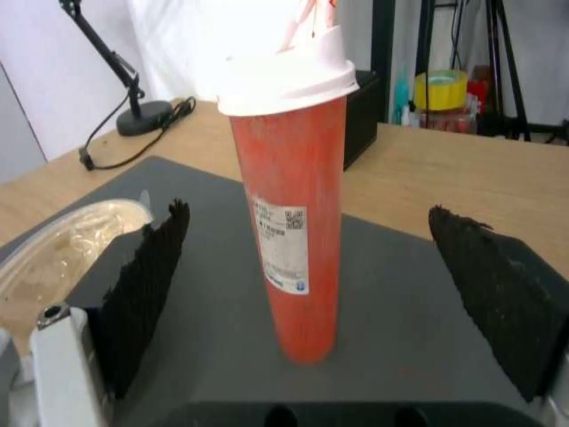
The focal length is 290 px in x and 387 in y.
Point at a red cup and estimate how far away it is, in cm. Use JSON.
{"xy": [291, 150], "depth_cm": 16.3}
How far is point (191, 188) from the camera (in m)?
0.497
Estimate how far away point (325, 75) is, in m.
0.153
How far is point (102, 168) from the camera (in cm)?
59.9
